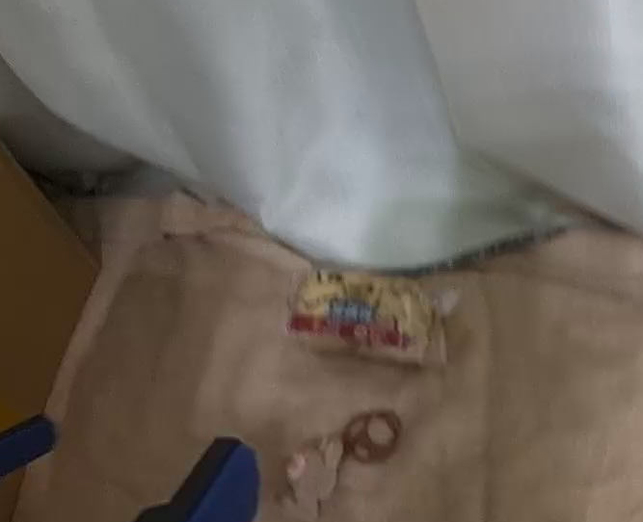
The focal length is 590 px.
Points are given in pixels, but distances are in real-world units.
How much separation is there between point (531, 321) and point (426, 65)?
147 mm

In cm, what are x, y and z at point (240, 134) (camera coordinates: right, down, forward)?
(-4.9, -7.2, 33.7)

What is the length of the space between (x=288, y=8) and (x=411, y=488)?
0.244m

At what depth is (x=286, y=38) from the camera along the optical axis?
0.956ft

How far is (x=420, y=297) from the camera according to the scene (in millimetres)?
299

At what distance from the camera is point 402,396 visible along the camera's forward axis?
302 mm

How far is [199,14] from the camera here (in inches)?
10.95

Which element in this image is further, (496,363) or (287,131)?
(287,131)

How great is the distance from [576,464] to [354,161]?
21.2cm

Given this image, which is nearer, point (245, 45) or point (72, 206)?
point (245, 45)

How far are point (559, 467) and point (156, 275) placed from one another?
11.48 inches

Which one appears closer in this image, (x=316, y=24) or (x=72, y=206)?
(x=316, y=24)

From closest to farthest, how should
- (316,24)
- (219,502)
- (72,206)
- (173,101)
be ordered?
(219,502)
(316,24)
(173,101)
(72,206)

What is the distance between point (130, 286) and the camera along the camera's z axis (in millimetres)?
415

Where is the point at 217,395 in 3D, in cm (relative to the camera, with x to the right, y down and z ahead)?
(-6.4, 7.7, 34.0)

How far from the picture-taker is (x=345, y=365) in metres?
0.323

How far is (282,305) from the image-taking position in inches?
14.14

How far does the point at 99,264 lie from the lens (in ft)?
1.439

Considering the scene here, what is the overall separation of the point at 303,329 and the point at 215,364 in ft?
0.247

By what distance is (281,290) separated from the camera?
367 millimetres

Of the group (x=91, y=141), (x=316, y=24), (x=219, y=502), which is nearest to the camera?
(x=219, y=502)

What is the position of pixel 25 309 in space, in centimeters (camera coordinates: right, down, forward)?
(-20.4, 3.0, 36.6)
